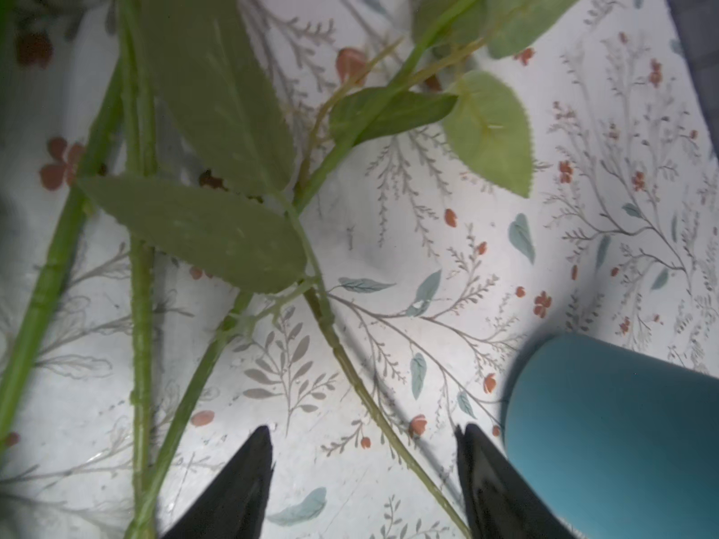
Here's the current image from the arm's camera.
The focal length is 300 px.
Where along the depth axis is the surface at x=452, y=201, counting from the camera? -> 15.7 cm.
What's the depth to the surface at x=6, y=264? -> 9.1 cm.
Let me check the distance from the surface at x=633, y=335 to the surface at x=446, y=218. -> 21.8 cm.
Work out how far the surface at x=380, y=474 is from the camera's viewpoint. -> 15.3 cm.
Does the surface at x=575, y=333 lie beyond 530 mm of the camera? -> No.
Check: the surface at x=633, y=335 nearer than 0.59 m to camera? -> Yes.
